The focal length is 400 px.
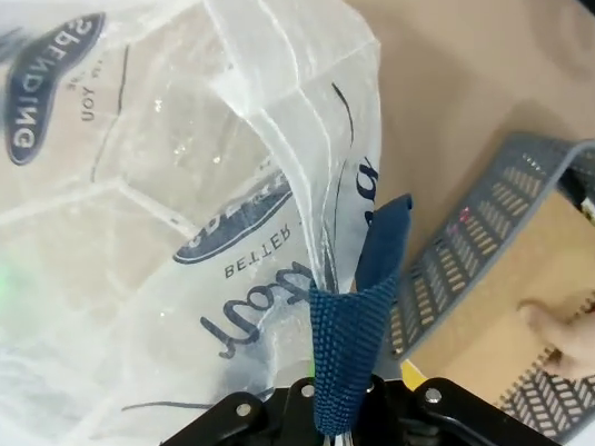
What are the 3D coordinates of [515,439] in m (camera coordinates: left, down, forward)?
(-0.051, 0.050, 0.075)

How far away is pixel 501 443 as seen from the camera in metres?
0.075

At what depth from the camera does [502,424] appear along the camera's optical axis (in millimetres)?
81

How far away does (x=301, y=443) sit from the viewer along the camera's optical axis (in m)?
0.081

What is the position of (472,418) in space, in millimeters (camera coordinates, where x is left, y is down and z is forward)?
(-43, 47, 85)

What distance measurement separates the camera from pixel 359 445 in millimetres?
79

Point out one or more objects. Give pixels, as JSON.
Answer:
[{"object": "navy strap", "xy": [351, 337]}]

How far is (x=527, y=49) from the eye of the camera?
26.3cm

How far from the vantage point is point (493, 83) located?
271 mm

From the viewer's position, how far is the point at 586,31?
10.13 inches

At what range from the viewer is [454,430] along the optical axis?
8.4 centimetres
